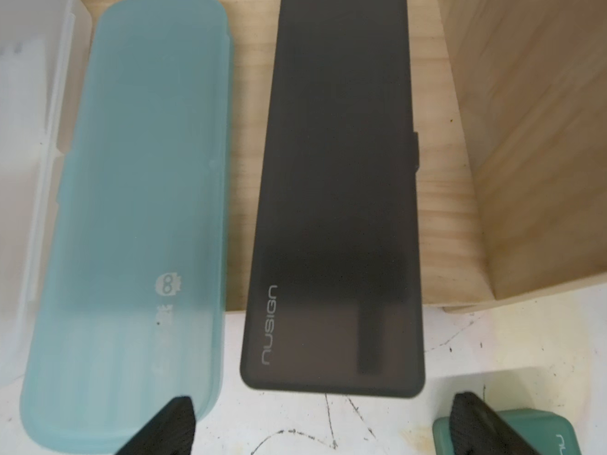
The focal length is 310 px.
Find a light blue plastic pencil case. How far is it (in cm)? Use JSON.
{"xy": [140, 204], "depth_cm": 14.0}
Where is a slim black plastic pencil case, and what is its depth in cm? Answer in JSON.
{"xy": [340, 180], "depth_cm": 13.4}
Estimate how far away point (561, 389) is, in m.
0.191
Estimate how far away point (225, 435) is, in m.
0.186
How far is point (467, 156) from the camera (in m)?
0.167
